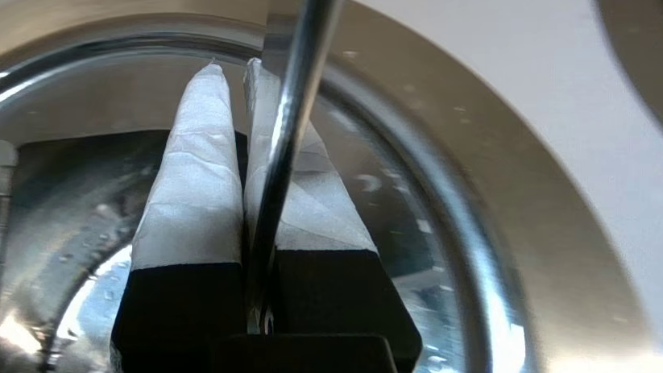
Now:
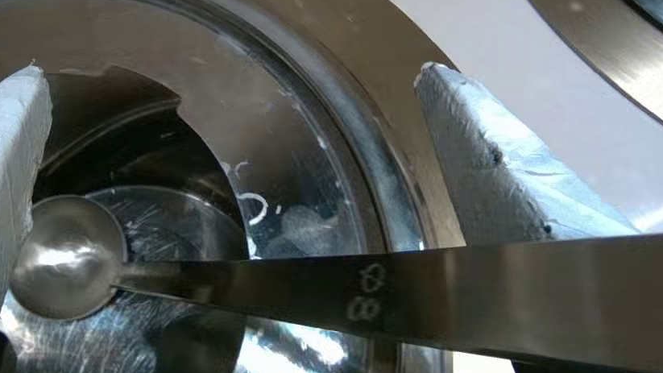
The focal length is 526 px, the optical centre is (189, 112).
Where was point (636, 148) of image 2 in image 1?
out of view
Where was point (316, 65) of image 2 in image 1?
[424, 151]
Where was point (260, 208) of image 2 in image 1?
hidden
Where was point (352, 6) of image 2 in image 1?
[462, 98]
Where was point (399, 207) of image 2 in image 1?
[499, 302]
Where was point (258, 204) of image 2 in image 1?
hidden
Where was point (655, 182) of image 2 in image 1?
out of view
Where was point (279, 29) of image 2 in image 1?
[389, 112]
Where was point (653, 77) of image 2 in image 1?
out of view
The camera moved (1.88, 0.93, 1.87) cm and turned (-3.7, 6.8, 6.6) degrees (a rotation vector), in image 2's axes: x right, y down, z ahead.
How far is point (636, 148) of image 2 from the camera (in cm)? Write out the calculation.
Match in image 1: out of view, so can't triangulate
Depth by eye ~ 16.7 cm
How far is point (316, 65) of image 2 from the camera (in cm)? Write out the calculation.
Match in image 1: (424, 151)
Lens distortion: small
Without the rotation = (424, 151) rotated by (3.7, -6.8, -6.6) degrees = (353, 94)
Disparity in x = 353 - 316 = 37 px
Pixels from centre = 353 - 189 = 164 px
Depth = (focal length * move right - pixels from centre * move ahead) / disparity = (526 * 1.88 - 164 * 1.87) / 37 = (988.88 - 306.68) / 37 = 682.2 / 37 = 18.4 cm
